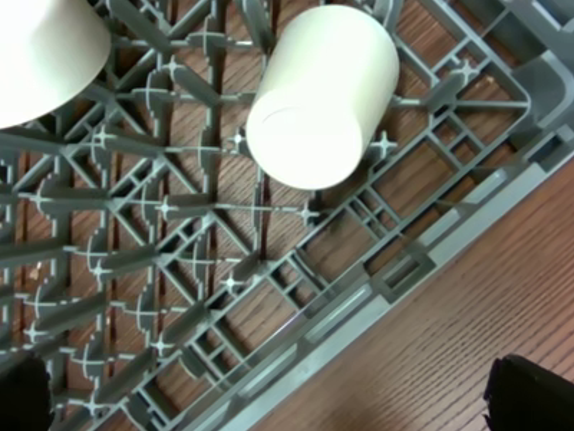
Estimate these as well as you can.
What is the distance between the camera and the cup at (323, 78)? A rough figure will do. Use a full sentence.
From the look of it, the cup at (323, 78) is 210 millimeters from the camera.
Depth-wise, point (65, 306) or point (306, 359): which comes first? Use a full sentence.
Between point (65, 306) and point (306, 359), the lens is nearest to point (306, 359).
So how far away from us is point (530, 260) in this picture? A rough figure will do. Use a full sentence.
In this image, the depth of point (530, 260) is roughly 322 millimeters.
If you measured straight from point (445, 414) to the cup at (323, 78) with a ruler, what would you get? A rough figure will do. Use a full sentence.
The distance from point (445, 414) to the cup at (323, 78) is 253 millimeters.
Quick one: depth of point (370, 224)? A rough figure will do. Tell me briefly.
The range from the camera to point (370, 224) is 320 millimeters.
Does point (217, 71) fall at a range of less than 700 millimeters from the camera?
Yes
